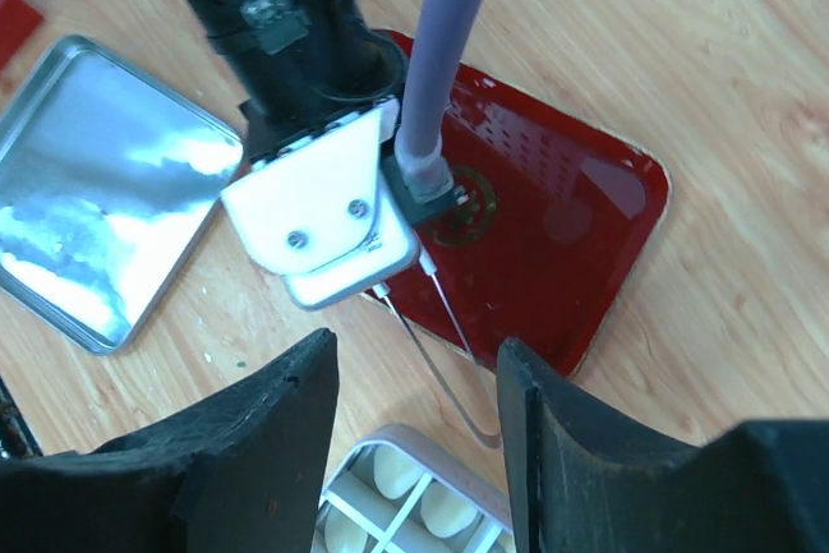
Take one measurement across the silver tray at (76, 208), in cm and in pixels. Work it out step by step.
Physical span ≈ 18.9 cm
Edges: (18, 299), (158, 82)
Span in pixels = √((158 − 18)² + (299 − 82)²) = 258 px
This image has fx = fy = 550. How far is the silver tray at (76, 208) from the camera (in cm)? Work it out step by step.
Distance = focal length × physical span ÷ span in pixels = 550 × 18.9 ÷ 258 = 40.3 cm
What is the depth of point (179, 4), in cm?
41.5
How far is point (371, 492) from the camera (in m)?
0.327
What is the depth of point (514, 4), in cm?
38.4
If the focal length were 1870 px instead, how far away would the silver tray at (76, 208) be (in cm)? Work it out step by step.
Distance = focal length × physical span ÷ span in pixels = 1870 × 18.9 ÷ 258 = 137.0 cm
